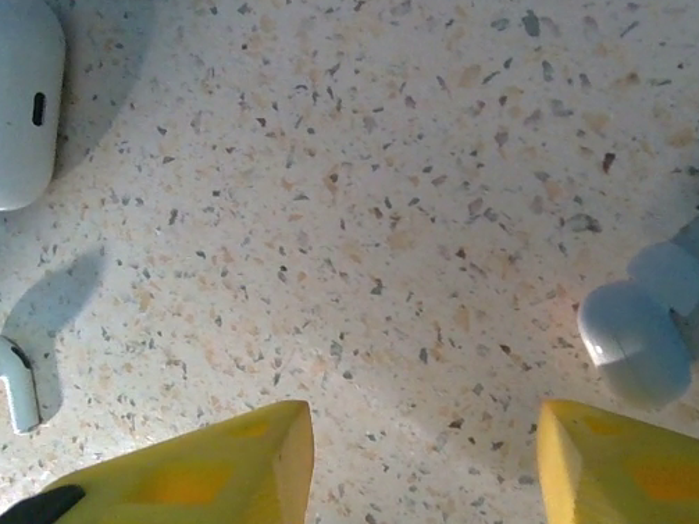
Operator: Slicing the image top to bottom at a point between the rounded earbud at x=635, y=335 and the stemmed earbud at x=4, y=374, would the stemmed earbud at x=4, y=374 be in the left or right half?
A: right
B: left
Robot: B: left
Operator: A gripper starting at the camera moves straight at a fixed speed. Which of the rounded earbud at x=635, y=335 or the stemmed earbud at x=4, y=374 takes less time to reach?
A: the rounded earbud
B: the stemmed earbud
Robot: A: the rounded earbud
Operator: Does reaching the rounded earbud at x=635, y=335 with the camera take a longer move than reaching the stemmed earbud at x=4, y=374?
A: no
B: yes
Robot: A: no
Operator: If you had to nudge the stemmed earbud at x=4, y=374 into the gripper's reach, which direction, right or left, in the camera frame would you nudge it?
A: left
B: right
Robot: B: right
